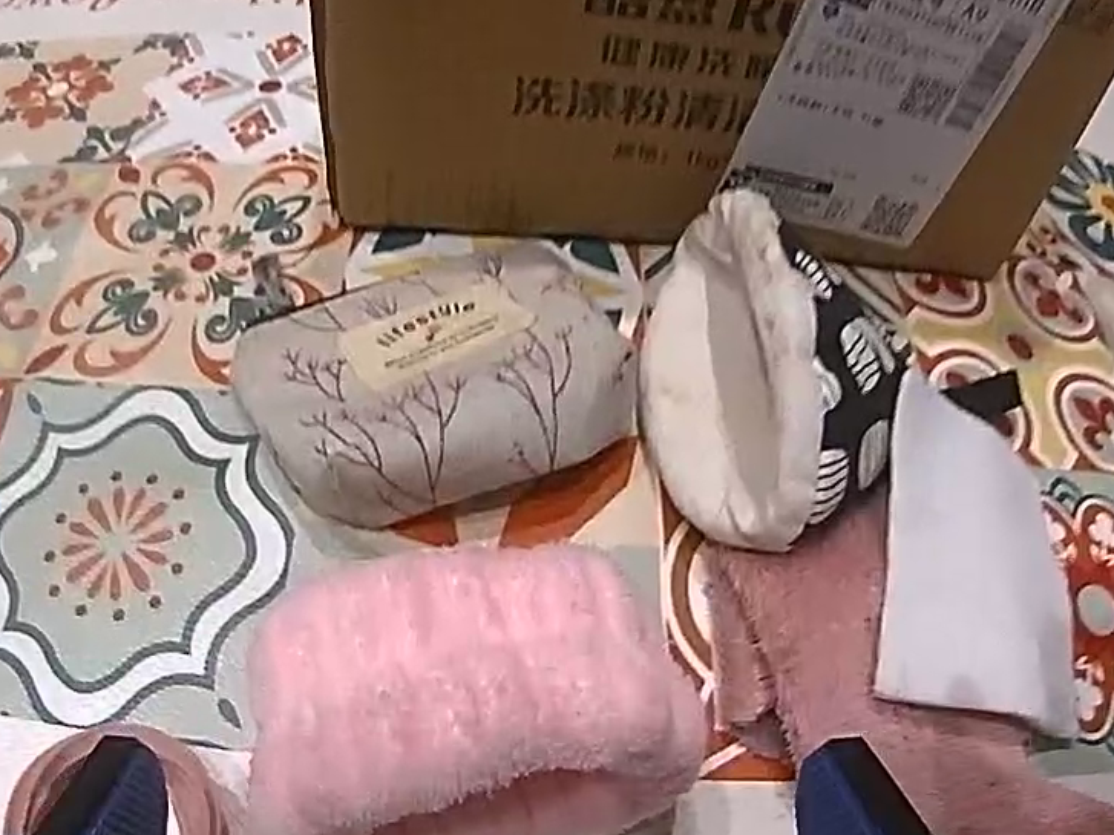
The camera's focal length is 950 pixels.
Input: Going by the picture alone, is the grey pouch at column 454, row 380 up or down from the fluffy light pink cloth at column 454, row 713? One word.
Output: up
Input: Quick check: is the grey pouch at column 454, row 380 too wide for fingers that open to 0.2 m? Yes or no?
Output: No.
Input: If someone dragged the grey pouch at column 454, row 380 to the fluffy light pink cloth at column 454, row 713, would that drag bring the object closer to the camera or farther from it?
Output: closer
